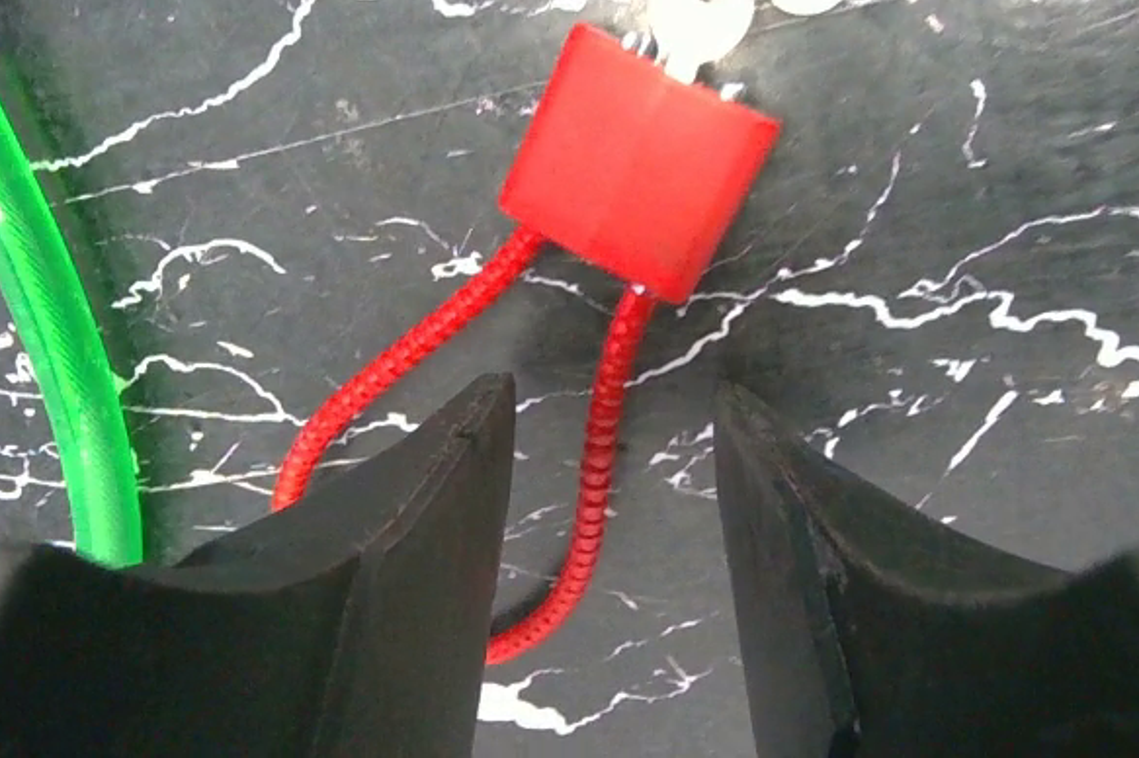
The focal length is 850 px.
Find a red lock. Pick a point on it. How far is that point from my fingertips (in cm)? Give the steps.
Where the fingertips would meet: pixel (609, 398), depth: about 14.9 cm
Red lock: pixel (641, 153), depth: about 12.3 cm
Forward = object depth - fingertip depth = 12.3 - 14.9 = -2.6 cm
Right of the fingertips: about 0.5 cm
Down from the fingertips: about -3.8 cm
Distance = sqrt(forward^2 + right^2 + down^2) = sqrt((-2.6)^2 + 0.5^2 + (-3.8)^2) = 4.6 cm
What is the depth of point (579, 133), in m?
0.124
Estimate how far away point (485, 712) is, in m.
0.186
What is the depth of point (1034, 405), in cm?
14.2
